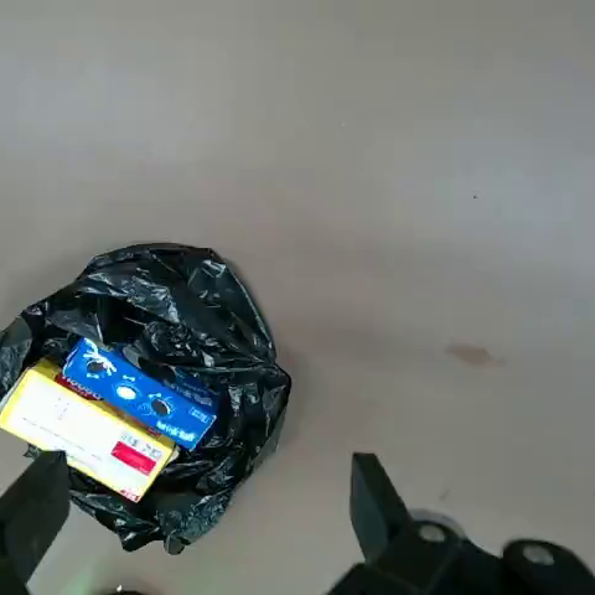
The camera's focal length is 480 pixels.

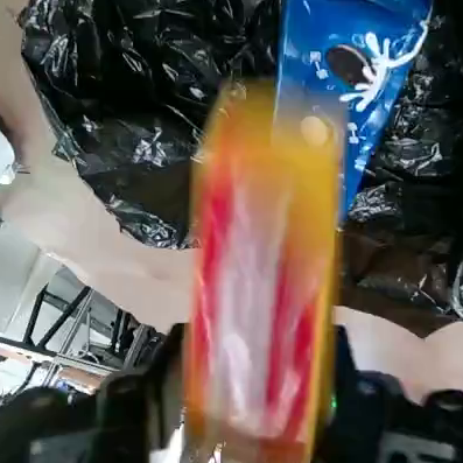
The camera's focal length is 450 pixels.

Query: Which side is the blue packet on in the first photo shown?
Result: Left.
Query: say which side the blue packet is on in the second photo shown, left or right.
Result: Right.
